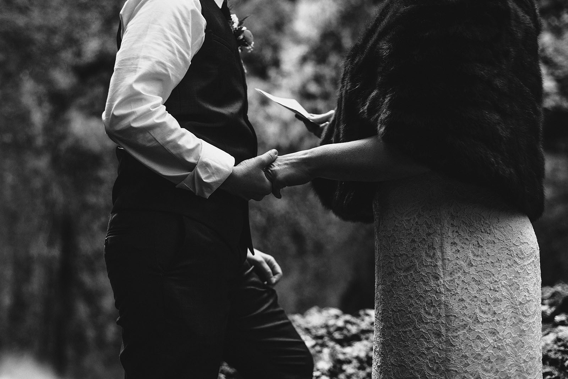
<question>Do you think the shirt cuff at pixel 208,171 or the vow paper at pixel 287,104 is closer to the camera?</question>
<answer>shirt cuff</answer>
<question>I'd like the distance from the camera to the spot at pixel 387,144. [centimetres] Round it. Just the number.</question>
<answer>163</answer>
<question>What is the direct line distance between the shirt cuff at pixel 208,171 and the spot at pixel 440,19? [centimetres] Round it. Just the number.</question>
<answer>59</answer>
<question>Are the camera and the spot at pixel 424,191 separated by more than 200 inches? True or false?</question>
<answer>False</answer>
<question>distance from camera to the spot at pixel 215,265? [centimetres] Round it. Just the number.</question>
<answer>171</answer>
